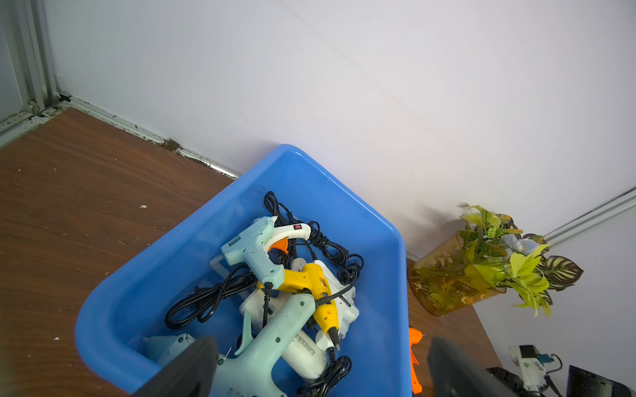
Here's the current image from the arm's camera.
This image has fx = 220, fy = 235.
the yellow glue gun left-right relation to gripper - left
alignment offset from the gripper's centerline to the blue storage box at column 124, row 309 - left: 15.2 cm, then down: 5.2 cm
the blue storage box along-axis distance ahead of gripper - 6.2 cm
